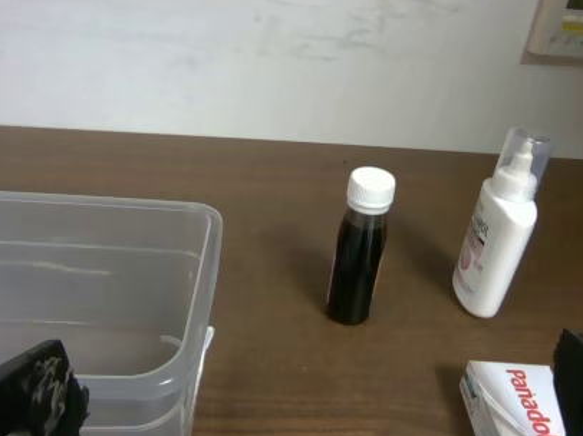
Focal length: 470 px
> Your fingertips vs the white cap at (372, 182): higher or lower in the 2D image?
In the 2D image, the fingertips appear lower than the white cap at (372, 182).
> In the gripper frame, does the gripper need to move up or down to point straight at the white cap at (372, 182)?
It's down.
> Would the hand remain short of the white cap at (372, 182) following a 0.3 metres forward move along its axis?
Nope
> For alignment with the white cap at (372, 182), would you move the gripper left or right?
Confirmed: right.
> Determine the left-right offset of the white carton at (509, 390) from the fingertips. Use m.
Maybe 0.123 metres to the right.
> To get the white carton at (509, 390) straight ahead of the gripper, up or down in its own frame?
You'd move down.
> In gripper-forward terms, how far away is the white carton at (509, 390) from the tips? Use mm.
Still 124 millimetres.
